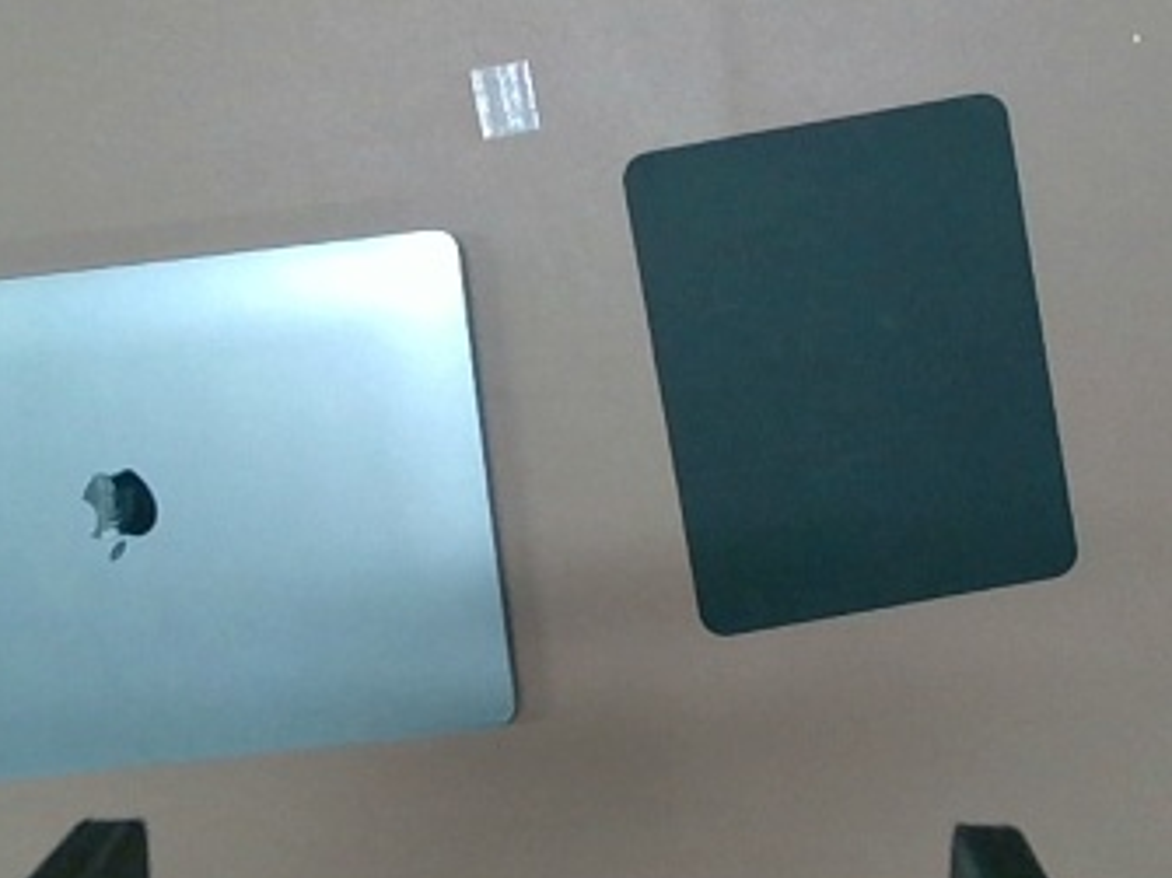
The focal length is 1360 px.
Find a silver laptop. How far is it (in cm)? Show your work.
Location: (141, 512)
Edges: (101, 272), (157, 759)
Apparent size = √((157 - 101)² + (759 - 272)²) = 490 px
Real size ≈ 20.8 cm
Depth = focal length × real size / apparent size = 1360 × 20.8 / 490 = 57.7 cm
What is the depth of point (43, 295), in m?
0.565
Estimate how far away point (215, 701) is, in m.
0.574
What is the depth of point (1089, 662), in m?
0.582
